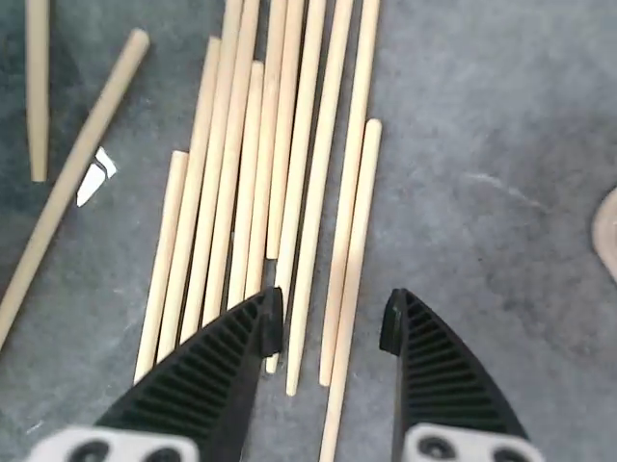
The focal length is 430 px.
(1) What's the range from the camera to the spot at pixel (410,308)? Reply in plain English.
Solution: 12.0 centimetres from the camera.
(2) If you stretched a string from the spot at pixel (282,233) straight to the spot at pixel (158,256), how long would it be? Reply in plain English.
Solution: Just about 4.5 centimetres.
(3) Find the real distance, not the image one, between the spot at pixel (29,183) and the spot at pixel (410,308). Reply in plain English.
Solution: Approximately 13.5 centimetres.
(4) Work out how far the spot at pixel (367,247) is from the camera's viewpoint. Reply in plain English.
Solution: Depth: 16.5 centimetres.
